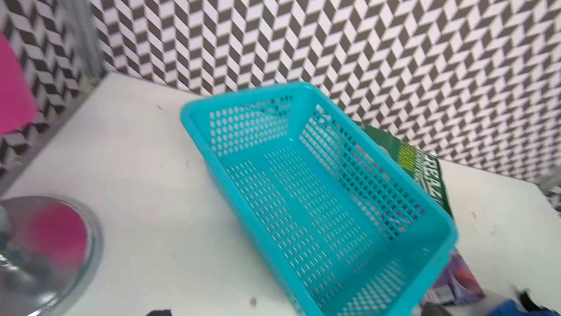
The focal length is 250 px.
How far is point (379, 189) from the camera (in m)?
0.423
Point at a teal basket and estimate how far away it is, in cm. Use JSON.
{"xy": [354, 237], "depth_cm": 42.6}
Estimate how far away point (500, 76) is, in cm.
50.2
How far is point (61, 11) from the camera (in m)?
0.408
